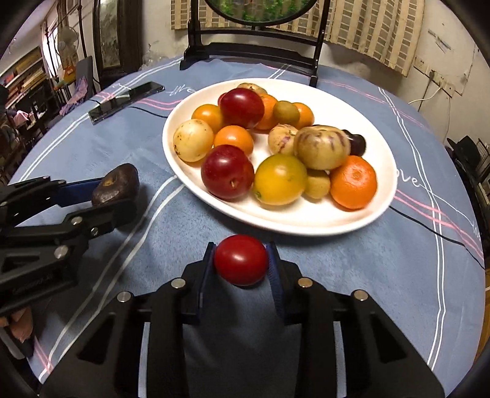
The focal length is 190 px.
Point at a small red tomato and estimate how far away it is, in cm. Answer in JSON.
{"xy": [240, 259], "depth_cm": 10.0}
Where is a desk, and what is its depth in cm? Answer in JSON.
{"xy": [383, 291], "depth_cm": 10.7}
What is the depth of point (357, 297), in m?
0.063
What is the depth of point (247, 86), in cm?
22.2
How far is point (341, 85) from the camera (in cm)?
35.9
